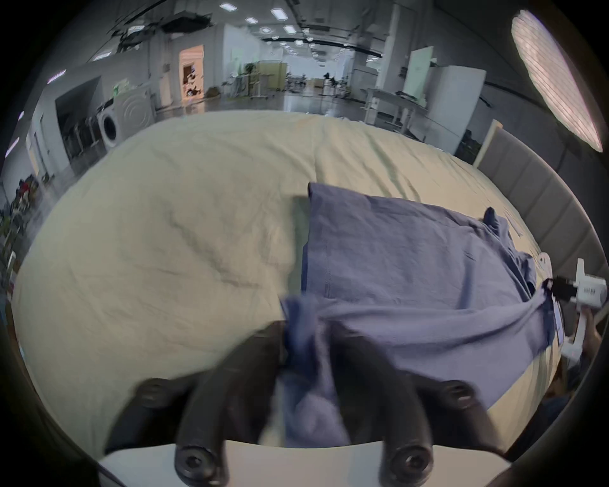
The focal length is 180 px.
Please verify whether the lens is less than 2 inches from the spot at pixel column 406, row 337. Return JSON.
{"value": false}
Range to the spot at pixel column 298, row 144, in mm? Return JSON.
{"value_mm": 357}
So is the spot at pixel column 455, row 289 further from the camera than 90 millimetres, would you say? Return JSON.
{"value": true}
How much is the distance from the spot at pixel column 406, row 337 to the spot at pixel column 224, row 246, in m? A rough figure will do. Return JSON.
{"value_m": 0.18}
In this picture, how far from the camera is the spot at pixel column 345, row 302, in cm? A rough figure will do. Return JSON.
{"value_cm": 14}
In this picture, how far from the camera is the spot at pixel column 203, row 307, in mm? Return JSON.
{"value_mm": 128}
